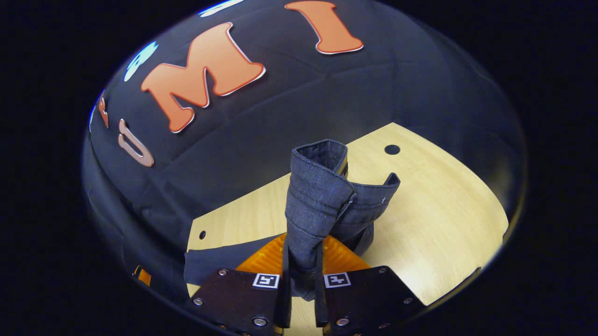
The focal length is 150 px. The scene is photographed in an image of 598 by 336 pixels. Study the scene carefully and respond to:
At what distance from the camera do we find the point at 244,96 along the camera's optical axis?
32.3 cm

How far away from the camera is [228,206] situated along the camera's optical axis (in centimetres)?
58.5

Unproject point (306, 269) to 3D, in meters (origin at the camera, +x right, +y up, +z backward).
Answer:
(0.006, -0.098, -0.106)

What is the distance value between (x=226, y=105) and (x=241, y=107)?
0.043m

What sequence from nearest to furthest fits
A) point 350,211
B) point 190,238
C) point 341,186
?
point 341,186, point 350,211, point 190,238

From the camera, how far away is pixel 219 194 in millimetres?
571

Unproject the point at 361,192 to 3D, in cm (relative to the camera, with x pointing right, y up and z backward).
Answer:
(4.7, -1.8, -10.7)

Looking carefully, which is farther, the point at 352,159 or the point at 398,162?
the point at 352,159

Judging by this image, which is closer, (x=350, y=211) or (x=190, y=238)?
(x=350, y=211)

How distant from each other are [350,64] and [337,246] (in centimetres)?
45.0

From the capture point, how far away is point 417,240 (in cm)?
19.3

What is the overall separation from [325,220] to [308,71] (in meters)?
0.383

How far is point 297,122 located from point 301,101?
0.073 m

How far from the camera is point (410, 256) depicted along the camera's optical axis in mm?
175

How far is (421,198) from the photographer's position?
25.5 cm

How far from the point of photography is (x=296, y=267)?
0.356 feet

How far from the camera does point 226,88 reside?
0.960 ft

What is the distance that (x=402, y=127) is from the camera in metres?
0.456

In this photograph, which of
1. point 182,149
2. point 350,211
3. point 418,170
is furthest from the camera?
point 182,149

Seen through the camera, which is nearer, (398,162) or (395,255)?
(395,255)

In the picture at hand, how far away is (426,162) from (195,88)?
673 mm

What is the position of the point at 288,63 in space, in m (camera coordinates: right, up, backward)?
(-0.029, 0.301, -0.274)

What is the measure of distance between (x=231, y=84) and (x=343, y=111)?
327 mm
